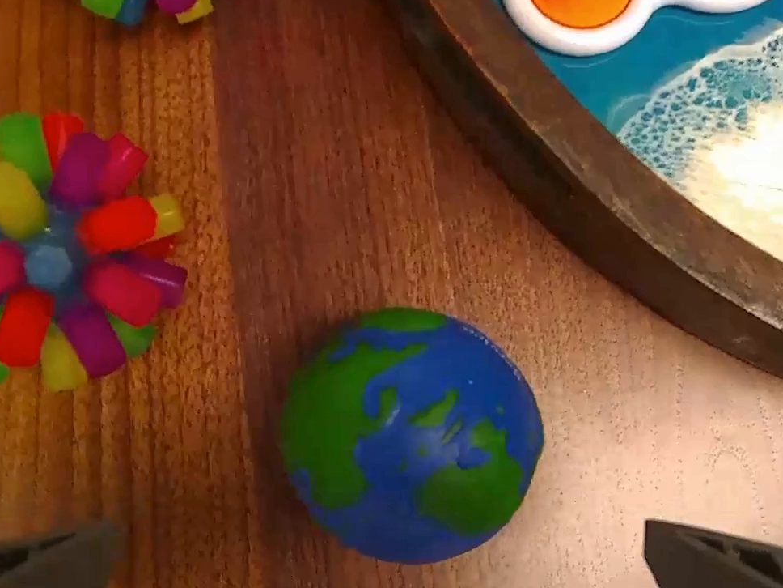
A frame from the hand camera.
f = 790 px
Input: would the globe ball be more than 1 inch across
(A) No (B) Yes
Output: B
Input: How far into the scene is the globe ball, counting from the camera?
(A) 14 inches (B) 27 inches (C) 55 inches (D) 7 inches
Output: D
